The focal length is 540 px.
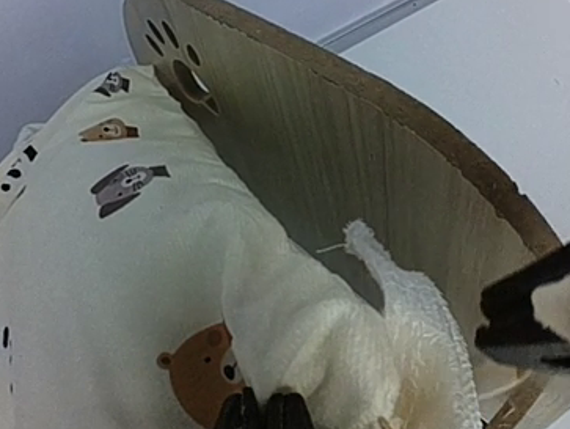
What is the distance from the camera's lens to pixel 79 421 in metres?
0.126

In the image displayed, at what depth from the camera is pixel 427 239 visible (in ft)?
0.751

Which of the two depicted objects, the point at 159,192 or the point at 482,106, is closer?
the point at 159,192

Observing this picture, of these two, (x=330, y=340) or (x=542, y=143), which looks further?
(x=542, y=143)

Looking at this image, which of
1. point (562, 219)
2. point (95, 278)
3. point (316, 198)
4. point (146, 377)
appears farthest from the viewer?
point (562, 219)

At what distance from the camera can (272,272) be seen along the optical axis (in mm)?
119

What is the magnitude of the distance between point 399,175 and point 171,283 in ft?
0.359

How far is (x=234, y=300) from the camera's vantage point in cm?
11.7

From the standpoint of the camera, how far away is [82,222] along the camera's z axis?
17.4 cm

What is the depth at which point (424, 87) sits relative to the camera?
1.783 feet

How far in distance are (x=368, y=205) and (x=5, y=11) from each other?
0.378 meters

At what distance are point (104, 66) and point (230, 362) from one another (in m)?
0.469

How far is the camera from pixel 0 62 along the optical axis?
44.5 cm

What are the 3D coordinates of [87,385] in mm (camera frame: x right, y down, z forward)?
(-51, 46, 130)

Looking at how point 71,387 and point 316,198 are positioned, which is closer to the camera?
point 71,387

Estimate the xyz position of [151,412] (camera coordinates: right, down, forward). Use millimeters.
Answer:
(-30, 46, 116)

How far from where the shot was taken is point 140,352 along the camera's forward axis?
127mm

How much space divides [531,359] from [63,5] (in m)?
0.480

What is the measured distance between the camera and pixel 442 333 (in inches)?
4.11

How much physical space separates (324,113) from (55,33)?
0.357m

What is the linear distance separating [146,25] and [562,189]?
0.375 metres

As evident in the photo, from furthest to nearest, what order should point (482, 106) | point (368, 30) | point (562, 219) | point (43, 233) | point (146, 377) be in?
1. point (368, 30)
2. point (482, 106)
3. point (562, 219)
4. point (43, 233)
5. point (146, 377)

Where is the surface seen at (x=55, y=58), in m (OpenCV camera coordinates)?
(-0.226, -0.149, 0.476)
